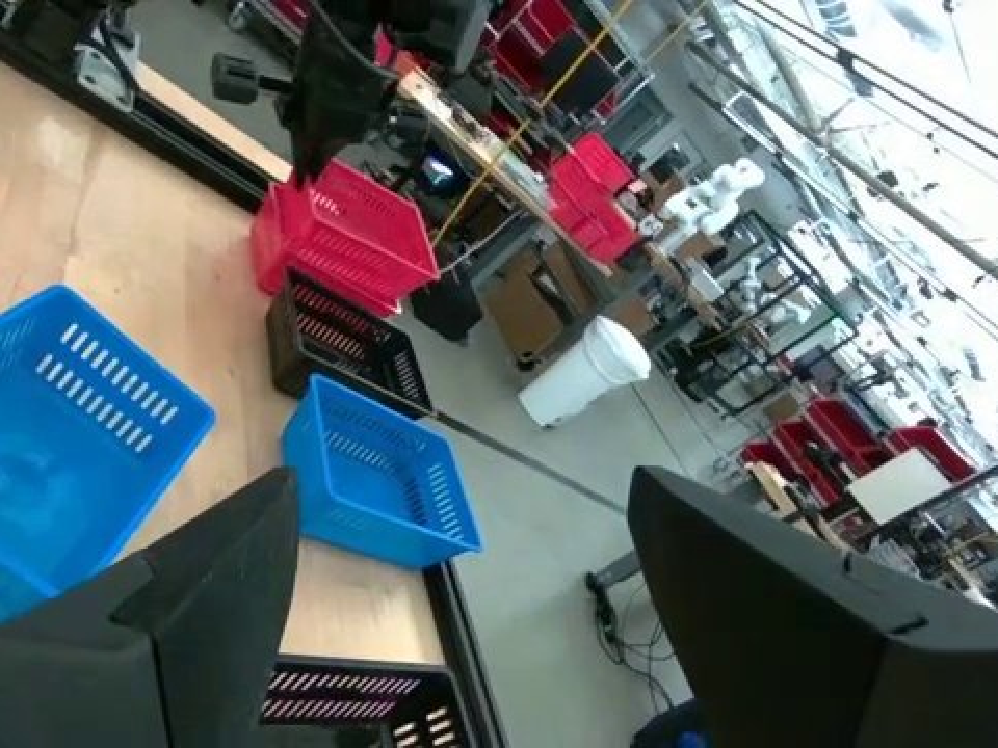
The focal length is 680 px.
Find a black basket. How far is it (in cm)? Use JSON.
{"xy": [329, 339], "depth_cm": 63.4}
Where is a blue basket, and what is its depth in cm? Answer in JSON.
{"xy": [11, 449], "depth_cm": 34.3}
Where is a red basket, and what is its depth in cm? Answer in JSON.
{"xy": [352, 239], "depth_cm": 61.3}
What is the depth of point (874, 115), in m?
4.23
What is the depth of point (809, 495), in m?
2.54
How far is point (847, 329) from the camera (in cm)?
433.9
